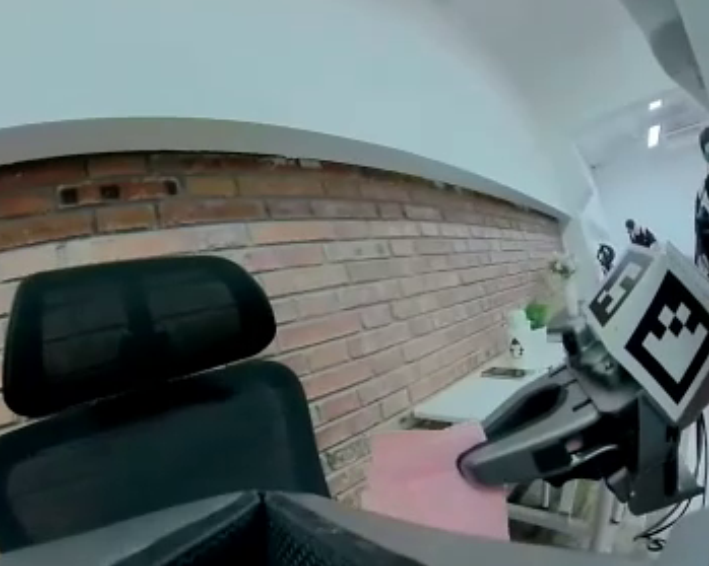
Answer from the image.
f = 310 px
[request] Can you tell how far the cloth located at column 431, row 481 is from the camera?
[reply] From the viewpoint of this photo, the cloth located at column 431, row 481 is 21.1 cm away.
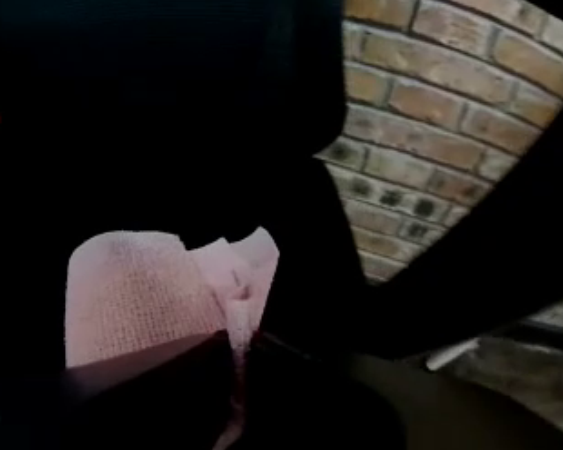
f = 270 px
[request] Can you tell how far the surface at column 356, row 73 is from the camera?
[reply] From the viewpoint of this photo, the surface at column 356, row 73 is 36.9 cm away.
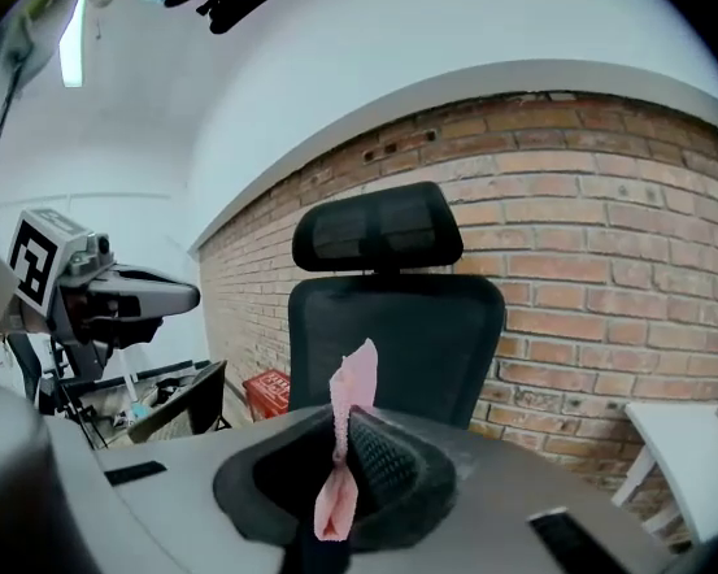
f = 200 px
[request] Can you tell how far the surface at column 353, row 200 is from the camera?
[reply] From the viewpoint of this photo, the surface at column 353, row 200 is 46.0 cm away.
